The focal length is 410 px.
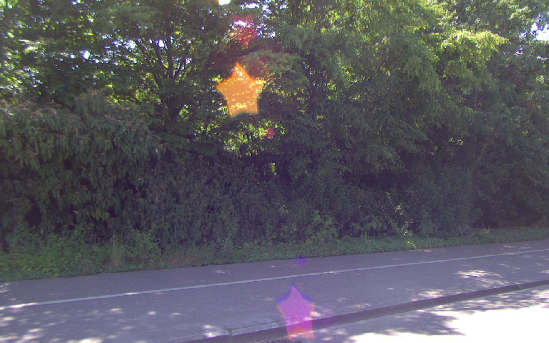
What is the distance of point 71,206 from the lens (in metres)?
10.4

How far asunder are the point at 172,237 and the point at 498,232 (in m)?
11.9

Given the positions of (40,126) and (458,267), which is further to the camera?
(458,267)

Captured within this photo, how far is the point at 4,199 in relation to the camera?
9352mm

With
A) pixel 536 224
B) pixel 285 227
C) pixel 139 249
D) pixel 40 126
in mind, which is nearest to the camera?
pixel 40 126

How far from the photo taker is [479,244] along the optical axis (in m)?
12.9

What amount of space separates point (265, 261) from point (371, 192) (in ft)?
19.6

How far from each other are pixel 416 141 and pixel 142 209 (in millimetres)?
10414

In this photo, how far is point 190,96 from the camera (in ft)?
37.4

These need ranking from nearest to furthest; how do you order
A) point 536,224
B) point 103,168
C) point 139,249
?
1. point 139,249
2. point 103,168
3. point 536,224

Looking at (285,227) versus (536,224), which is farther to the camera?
(536,224)

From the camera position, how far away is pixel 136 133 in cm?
898

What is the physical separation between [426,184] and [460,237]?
2.17m

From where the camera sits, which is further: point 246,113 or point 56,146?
point 246,113

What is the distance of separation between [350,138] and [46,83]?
840 cm

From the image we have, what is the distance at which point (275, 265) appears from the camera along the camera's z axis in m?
9.03

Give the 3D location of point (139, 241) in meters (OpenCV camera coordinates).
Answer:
(-2.92, 1.48, 8.92)

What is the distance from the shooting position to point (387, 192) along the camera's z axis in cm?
1439

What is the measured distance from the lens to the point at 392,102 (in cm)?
1322

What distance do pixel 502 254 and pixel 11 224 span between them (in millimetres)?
12273

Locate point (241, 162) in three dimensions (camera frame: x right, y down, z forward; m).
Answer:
(-1.18, -0.31, 14.84)

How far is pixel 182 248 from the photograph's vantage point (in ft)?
32.1

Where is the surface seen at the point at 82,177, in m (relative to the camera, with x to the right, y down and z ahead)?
(-4.95, 0.15, 10.72)
